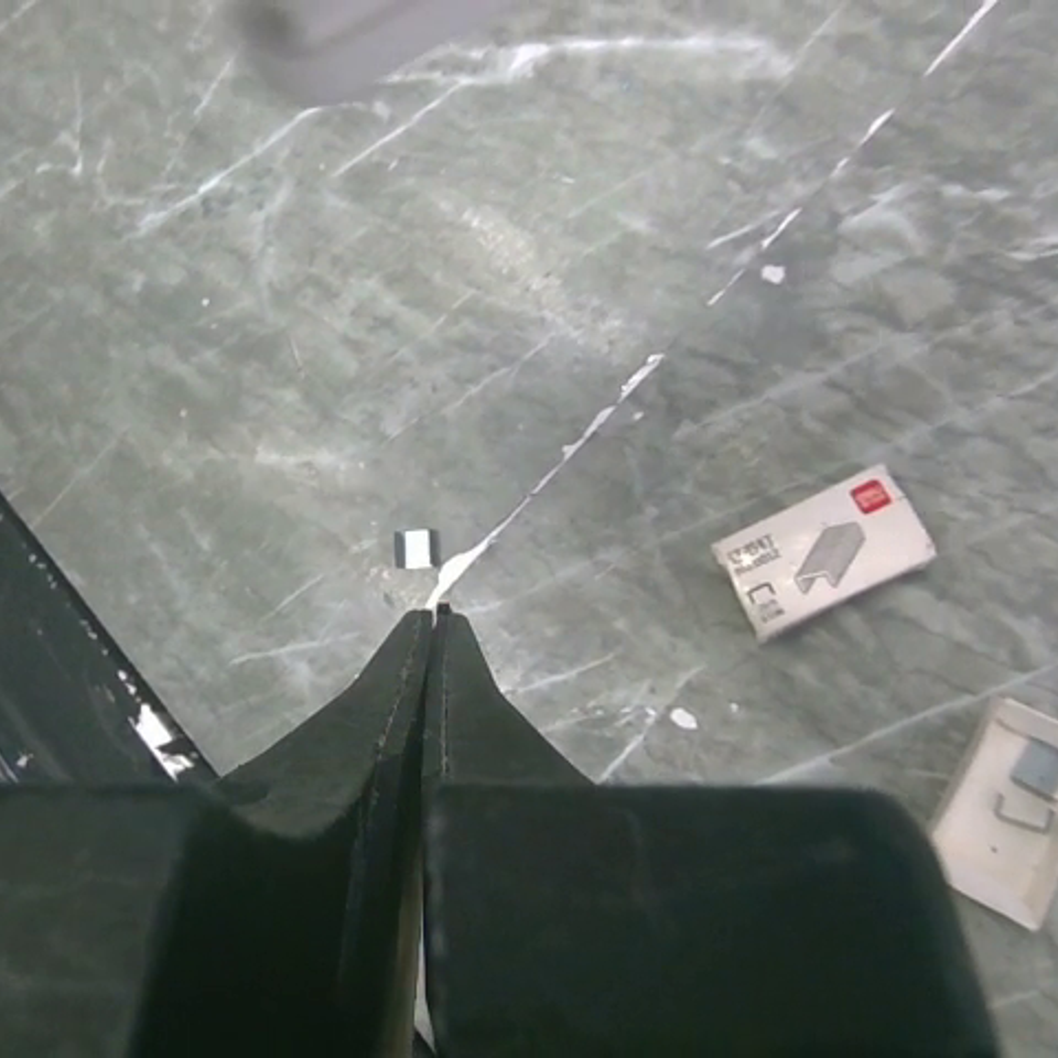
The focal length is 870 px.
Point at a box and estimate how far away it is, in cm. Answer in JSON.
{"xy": [843, 541], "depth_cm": 24.2}
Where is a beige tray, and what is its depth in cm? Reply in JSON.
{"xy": [1001, 836], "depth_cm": 23.6}
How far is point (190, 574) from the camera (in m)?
0.325
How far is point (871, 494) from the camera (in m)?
0.242
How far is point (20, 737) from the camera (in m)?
0.335
